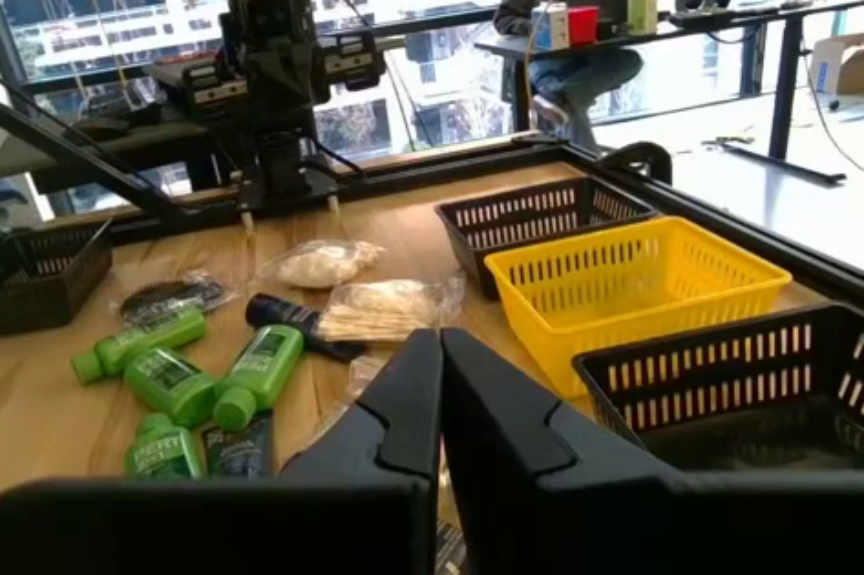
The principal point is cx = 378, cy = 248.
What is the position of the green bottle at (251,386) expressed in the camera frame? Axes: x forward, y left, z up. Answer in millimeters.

(361, 85, -86)

